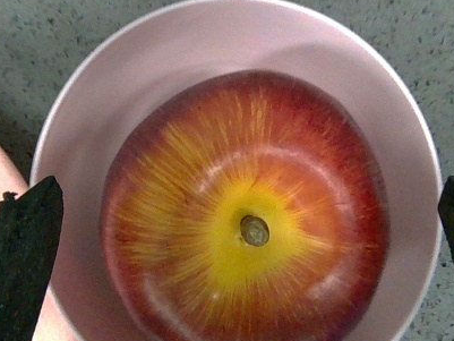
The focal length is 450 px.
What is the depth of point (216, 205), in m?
0.10
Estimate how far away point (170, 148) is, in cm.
10.3
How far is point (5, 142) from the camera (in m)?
0.17
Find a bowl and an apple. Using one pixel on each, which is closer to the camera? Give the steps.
Bowl: at (194, 41), depth ≈ 15.1 cm
Apple: at (243, 220), depth ≈ 9.9 cm
Comparison: 9.9 < 15.1
Closer to the camera: apple
